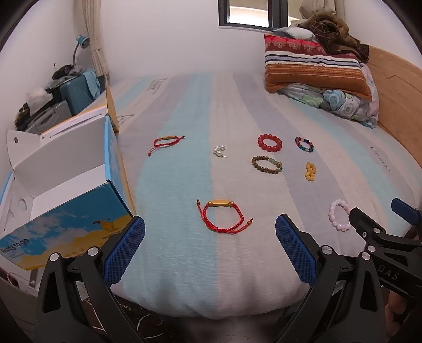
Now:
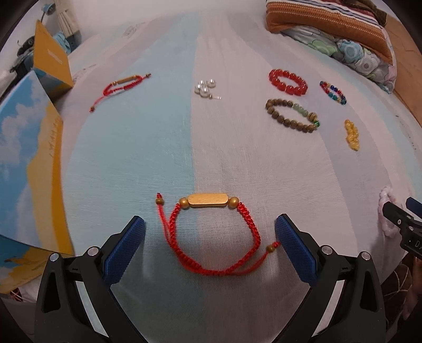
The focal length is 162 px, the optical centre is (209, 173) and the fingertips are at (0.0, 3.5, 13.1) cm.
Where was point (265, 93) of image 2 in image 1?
[253, 152]
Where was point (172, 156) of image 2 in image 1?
[201, 185]
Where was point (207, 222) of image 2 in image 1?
[219, 212]
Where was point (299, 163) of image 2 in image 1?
[266, 189]
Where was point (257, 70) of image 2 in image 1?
[251, 135]
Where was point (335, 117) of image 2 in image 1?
[298, 162]
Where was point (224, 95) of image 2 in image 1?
[229, 155]
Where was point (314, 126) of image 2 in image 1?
[279, 169]
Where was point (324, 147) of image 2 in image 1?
[284, 180]
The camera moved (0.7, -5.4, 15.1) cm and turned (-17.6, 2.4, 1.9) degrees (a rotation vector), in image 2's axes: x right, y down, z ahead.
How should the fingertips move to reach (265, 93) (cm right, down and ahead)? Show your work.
Match in image 1: (253, 152)
Lens distortion: too large to triangulate
Depth by eye ≈ 19.3 cm
Right of the camera ≈ 7.6 cm
Down from the camera ≈ -11.0 cm
From the fingertips = (right, down, depth) - fingertips = (7.6, -11.0, 19.3) - (0.0, 3.5, 13.1) = (7.6, -14.5, 6.2) cm
Between the fingers? no
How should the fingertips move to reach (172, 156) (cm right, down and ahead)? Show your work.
Match in image 1: (201, 185)
Lens distortion: too large to triangulate
Depth by eye ≈ 14.0 cm
Right of the camera = (x - centre x) · depth / focal length = (172 - 209) · 14.0 / 162 = -3.2 cm
Down from the camera = (y - centre y) · depth / focal length = (156 - 173) · 14.0 / 162 = -1.5 cm
From the fingertips = (right, down, depth) - fingertips = (-3.2, -1.5, 14.0) - (0.0, 3.5, 13.1) = (-3.2, -5.0, 0.9) cm
Between the fingers? no
